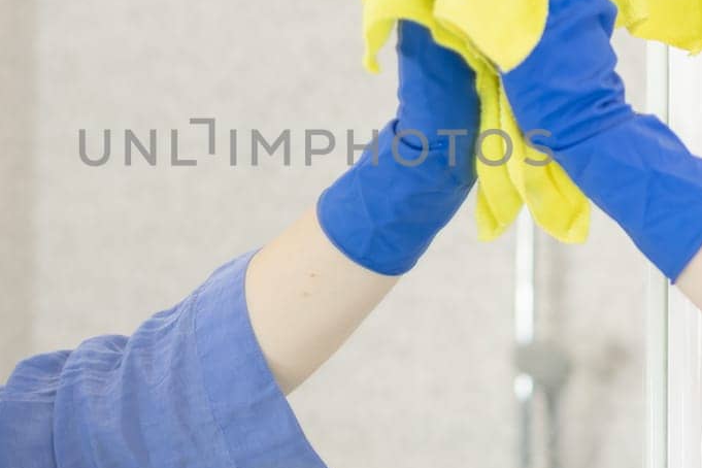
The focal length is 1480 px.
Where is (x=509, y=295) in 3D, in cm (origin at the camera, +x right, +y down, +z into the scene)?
(11, 4, 104)

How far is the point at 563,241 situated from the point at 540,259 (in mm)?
69

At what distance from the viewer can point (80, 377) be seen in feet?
2.73

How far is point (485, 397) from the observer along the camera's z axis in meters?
1.02

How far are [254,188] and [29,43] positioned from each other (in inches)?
8.5

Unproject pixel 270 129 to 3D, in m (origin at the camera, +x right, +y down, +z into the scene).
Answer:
(-0.05, -0.06, 0.88)

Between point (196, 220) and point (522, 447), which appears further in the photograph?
point (522, 447)

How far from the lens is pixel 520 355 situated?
1.04 m

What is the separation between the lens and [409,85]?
2.98ft

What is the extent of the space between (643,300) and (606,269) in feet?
0.24

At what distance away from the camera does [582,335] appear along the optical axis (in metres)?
1.10

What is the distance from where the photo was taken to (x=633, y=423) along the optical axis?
3.80ft

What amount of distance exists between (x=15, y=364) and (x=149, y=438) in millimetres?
148

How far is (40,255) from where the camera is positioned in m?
0.73

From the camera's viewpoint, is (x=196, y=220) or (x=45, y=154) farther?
(x=196, y=220)

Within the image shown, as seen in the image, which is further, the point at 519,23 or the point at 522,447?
the point at 522,447

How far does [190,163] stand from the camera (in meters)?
0.82

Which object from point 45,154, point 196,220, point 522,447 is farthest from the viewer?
point 522,447

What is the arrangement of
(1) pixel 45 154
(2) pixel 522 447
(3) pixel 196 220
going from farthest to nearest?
(2) pixel 522 447 → (3) pixel 196 220 → (1) pixel 45 154

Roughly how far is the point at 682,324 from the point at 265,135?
0.47 metres

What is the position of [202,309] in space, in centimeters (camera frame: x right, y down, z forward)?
(-9, 5, 89)

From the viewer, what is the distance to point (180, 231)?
85 cm

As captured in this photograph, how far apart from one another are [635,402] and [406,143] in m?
0.36
